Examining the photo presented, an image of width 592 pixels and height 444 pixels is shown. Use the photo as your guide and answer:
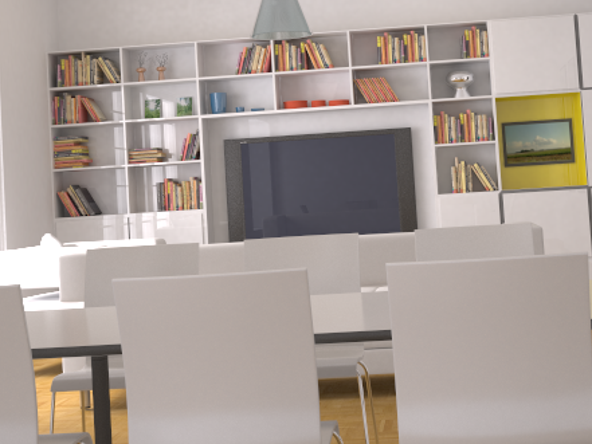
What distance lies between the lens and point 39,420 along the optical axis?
21.1 ft

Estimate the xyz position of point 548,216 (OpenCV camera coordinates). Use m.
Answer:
(2.13, -0.04, 9.99)

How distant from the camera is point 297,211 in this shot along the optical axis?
10469mm

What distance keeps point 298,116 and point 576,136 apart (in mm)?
2439

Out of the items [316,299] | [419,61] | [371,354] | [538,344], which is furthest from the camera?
[419,61]

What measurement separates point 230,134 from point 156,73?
2.87 feet

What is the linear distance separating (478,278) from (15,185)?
24.2 feet

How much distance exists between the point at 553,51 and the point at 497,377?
24.6 ft

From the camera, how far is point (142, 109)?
10701mm

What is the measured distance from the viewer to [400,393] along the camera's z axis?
2.91 m

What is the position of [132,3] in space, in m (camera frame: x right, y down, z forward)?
(-1.49, -1.99, 10.77)

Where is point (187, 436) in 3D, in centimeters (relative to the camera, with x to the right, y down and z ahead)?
(-26, 51, 295)

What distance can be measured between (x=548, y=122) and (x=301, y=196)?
2250mm

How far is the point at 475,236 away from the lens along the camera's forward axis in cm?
484

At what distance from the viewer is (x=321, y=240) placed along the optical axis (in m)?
4.92

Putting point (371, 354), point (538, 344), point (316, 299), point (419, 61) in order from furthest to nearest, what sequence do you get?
point (419, 61)
point (371, 354)
point (316, 299)
point (538, 344)

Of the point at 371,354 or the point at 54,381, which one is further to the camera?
the point at 371,354

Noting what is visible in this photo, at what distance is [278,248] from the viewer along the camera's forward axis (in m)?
4.93

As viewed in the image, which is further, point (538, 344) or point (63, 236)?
point (63, 236)

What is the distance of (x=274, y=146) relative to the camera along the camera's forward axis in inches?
412

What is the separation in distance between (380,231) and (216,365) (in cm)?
753

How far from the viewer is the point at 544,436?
284 centimetres

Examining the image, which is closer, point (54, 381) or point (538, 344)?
point (538, 344)
